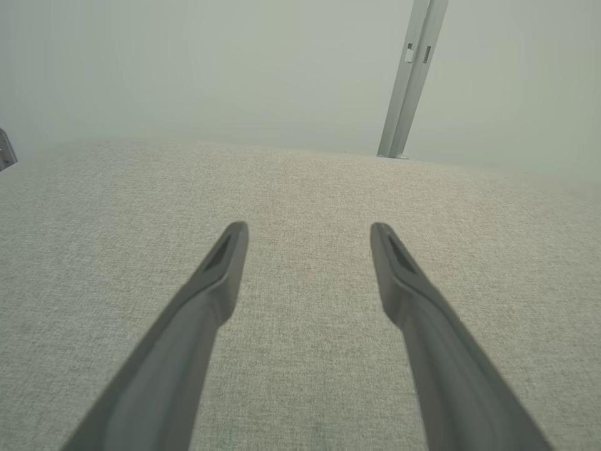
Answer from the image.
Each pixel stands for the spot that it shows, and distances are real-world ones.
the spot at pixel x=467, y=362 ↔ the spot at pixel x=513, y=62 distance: 85.7cm
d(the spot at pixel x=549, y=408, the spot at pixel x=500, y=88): 75.6cm
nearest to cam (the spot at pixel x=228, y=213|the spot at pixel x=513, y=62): the spot at pixel x=228, y=213
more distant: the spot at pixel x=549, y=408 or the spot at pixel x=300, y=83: the spot at pixel x=300, y=83
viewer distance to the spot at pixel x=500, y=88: 70.3cm
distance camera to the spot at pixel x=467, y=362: 6.0cm
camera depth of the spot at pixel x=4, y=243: 24.3cm
